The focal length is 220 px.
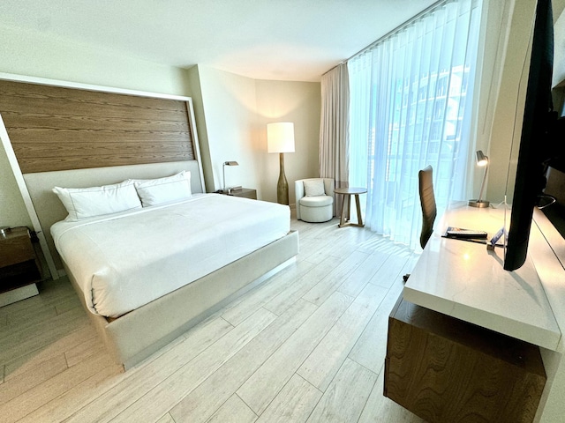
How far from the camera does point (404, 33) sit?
2.43 m

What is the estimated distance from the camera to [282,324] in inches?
63.2

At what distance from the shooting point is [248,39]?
2.49 metres

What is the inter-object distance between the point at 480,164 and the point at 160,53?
3546mm

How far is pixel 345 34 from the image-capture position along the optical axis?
2451 millimetres

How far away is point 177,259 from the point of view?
1435 mm

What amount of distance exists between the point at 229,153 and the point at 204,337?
113 inches

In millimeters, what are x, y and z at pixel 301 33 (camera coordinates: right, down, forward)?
(208, -1952, 2398)

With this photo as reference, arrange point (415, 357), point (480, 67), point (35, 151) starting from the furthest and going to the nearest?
point (35, 151)
point (480, 67)
point (415, 357)

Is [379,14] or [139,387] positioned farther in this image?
[379,14]

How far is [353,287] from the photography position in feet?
6.53

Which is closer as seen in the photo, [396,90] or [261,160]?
[396,90]

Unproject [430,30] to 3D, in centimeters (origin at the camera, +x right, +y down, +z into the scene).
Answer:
(149, -183, 220)

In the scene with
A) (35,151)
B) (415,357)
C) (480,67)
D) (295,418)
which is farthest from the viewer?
(35,151)

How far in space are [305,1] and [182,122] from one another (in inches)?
89.4

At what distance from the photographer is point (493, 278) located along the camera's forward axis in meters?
0.81

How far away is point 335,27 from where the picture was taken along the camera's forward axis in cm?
230

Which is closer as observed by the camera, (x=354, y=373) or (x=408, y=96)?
(x=354, y=373)

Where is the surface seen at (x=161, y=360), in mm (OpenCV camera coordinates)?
(-756, 938, 1370)

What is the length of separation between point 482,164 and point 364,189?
67.7 inches

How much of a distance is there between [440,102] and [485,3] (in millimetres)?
744

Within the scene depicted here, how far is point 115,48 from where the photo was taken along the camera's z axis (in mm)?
2531

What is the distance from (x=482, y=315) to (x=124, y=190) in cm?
310
